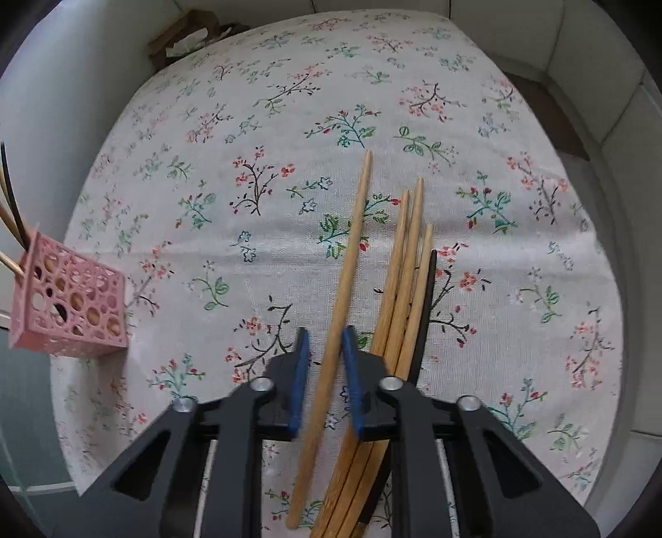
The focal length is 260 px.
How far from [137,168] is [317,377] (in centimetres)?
27.7

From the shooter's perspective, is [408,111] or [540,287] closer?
[540,287]

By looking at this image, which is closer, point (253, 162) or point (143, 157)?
point (253, 162)

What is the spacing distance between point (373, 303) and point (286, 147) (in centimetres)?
12.5

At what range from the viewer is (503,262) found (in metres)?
0.12

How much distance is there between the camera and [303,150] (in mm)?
163

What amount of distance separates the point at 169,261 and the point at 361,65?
0.790 ft

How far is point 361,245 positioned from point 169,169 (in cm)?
19.2

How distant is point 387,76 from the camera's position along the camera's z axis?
6.70 inches

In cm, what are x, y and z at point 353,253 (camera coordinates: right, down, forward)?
(1.5, -1.1, 13.6)

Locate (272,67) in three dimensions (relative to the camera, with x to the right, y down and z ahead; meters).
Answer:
(-0.059, -0.224, 0.204)

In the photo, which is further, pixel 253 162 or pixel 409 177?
pixel 253 162

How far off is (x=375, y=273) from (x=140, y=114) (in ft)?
1.32

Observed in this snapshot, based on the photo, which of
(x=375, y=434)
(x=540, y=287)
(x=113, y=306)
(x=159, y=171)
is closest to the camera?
(x=375, y=434)

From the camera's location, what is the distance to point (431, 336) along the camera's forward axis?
11.8cm

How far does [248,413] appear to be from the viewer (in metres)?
0.06

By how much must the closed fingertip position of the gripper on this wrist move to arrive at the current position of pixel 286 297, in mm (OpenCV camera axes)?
(-23, -24, 9)

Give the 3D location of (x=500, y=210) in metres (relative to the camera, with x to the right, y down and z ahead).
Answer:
(0.106, -0.039, 0.126)

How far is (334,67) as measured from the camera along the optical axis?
0.18 metres

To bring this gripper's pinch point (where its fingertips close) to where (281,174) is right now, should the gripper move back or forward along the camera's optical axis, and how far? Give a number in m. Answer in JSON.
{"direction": "forward", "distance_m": 0.032}

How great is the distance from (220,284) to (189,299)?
0.03 m

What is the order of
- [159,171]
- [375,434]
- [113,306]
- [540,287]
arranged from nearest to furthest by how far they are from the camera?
[375,434] → [540,287] → [113,306] → [159,171]

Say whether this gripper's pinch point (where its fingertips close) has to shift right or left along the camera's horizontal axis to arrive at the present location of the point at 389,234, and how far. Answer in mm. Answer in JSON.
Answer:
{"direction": "right", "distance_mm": 33}

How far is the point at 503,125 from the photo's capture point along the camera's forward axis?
13.9 cm

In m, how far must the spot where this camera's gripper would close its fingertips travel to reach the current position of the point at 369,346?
0.02

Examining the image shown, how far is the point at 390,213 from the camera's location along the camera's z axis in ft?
0.46

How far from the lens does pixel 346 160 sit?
154 mm
